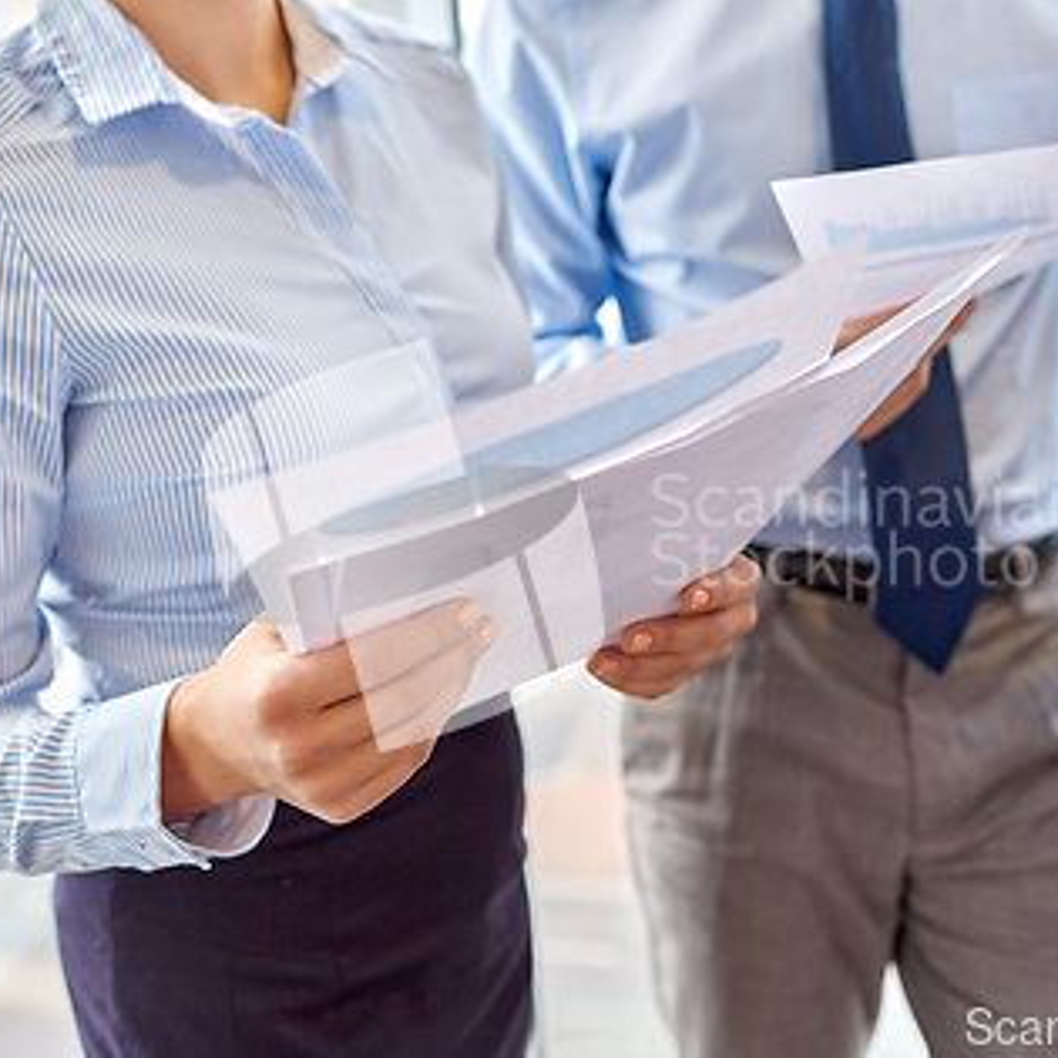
1. Find the real distance, not the image one, between the white paper located at (606, 495) and the shirt cuff located at (139, 790). Measure in mm.
247 mm
2. For this image, is the camera closer to the gray trousers located at (895, 834) or not, when compared with the shirt cuff located at (139, 790)? Yes or no?
no
3. Give me the direct distance from the gray trousers located at (895, 834) to the light blue striped shirt located at (115, 384). Measure in mm.
531 mm
4. Measure the straight-line distance from the spot at pixel (95, 804) to the spot at pixel (381, 75). Measure in mm.
419 mm
5. Would you say the light blue striped shirt located at (115, 384) lies more than 2000 mm from where the camera is? Yes or no?
no
